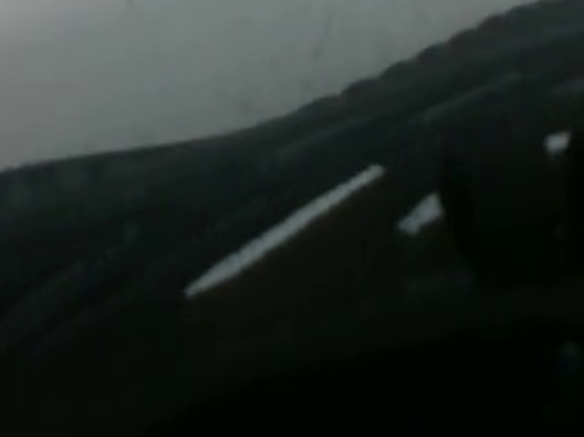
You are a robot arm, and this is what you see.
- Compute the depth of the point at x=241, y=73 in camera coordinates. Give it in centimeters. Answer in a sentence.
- I'd say 18.4 centimetres.
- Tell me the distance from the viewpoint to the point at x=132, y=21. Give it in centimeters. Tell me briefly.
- About 17.9 centimetres.
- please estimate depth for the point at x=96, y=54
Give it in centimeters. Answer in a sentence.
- Its depth is about 17.7 centimetres.
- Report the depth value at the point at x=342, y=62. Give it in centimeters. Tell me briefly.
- 18.9 centimetres.
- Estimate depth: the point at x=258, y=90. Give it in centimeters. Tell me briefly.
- About 18.5 centimetres from the camera.
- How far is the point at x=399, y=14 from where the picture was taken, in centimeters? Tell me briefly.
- Depth: 19.2 centimetres.
